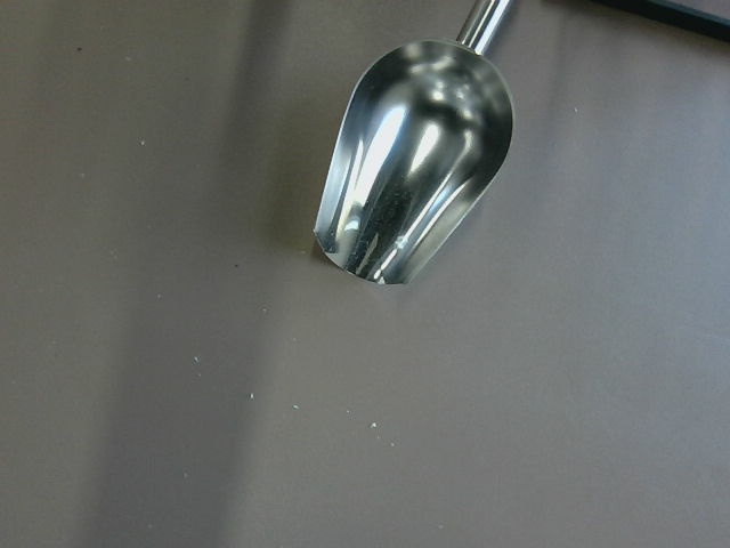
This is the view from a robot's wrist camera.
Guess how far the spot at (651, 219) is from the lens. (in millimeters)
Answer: around 345 mm
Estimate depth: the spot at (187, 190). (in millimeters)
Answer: around 332 mm
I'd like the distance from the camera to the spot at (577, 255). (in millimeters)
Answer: around 344 mm
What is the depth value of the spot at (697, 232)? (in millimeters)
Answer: around 347 mm
